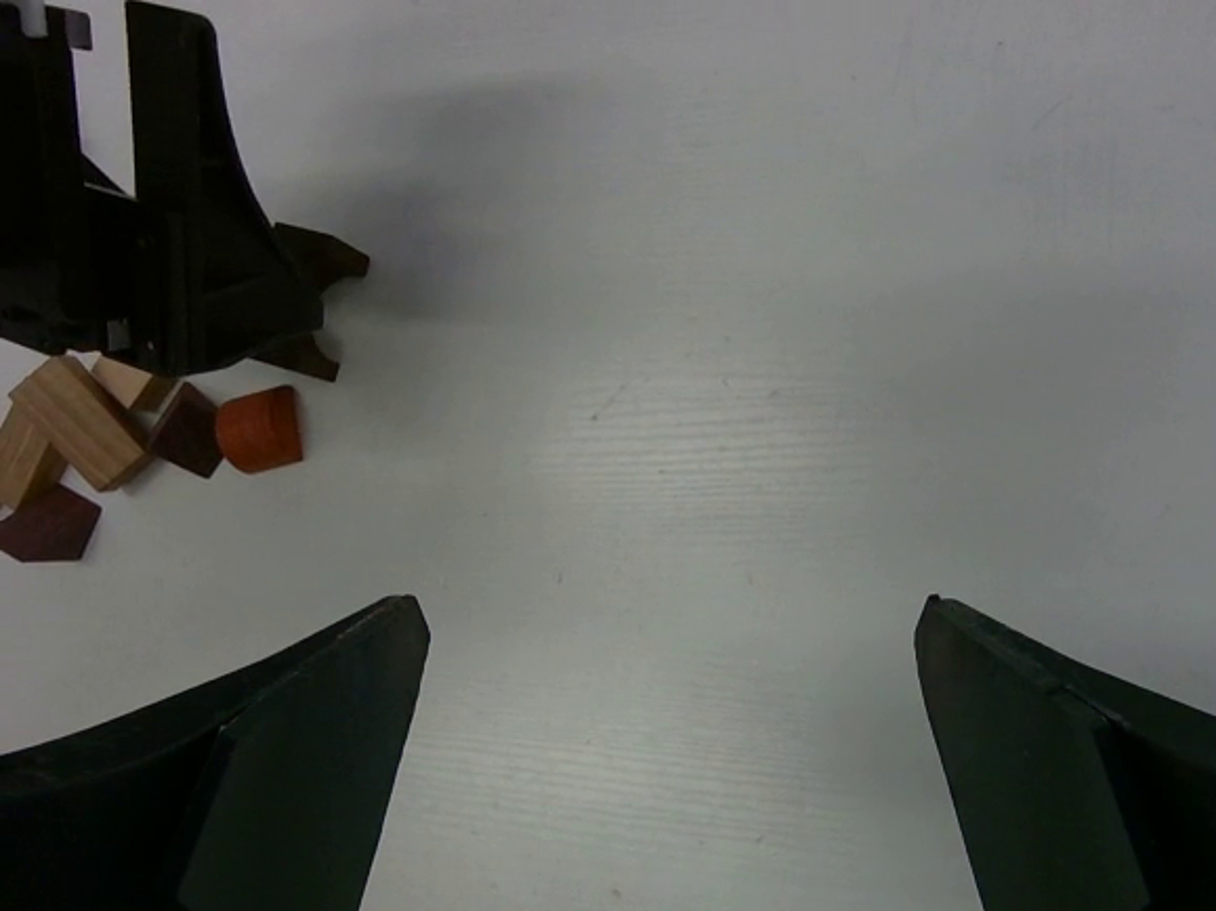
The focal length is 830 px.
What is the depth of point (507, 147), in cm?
35.8
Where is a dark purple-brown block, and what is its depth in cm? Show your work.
Location: (49, 530)
Edge pixels: (50, 490), (50, 561)
Span in pixels = 561 - 490 = 71 px
Real span ≈ 3.5 cm
Depth = focal length * real span / span in pixels = 830 * 3.5 / 71 = 40.9 cm
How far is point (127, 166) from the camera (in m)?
0.402
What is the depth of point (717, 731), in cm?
32.7
